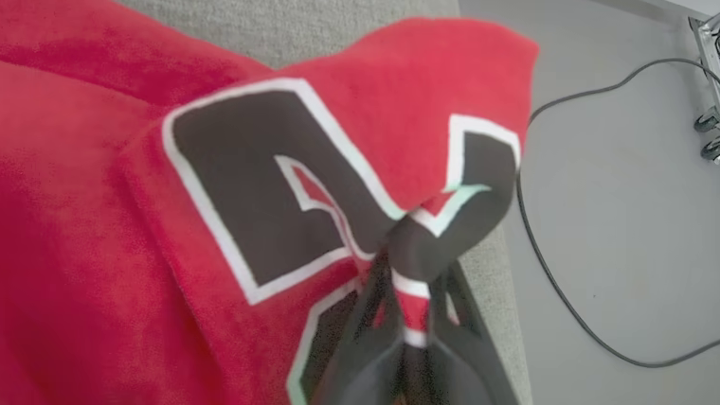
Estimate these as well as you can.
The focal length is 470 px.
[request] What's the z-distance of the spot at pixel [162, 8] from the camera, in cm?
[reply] 17.4 cm from the camera.
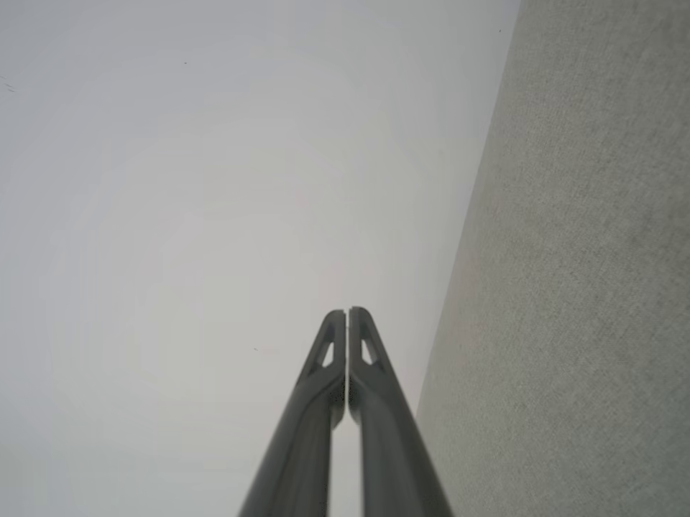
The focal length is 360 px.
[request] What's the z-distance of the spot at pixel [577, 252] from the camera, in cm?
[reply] 20.1 cm from the camera.
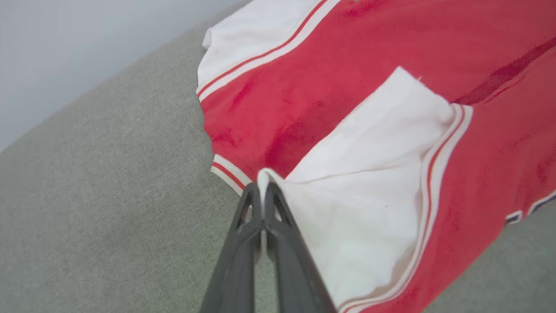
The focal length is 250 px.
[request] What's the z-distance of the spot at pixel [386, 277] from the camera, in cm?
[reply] 18.2 cm from the camera.
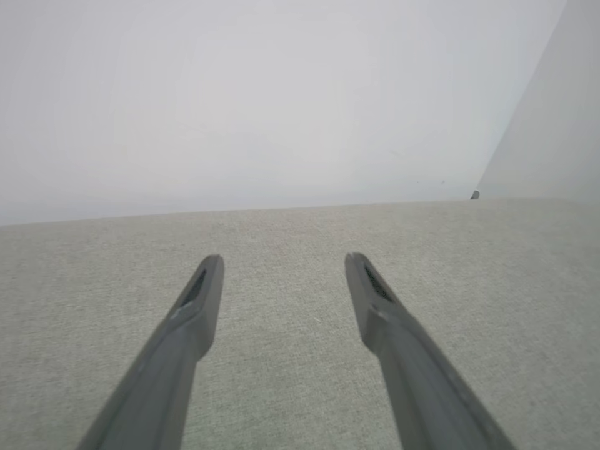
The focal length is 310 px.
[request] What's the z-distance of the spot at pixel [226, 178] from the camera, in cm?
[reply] 52.7 cm from the camera.
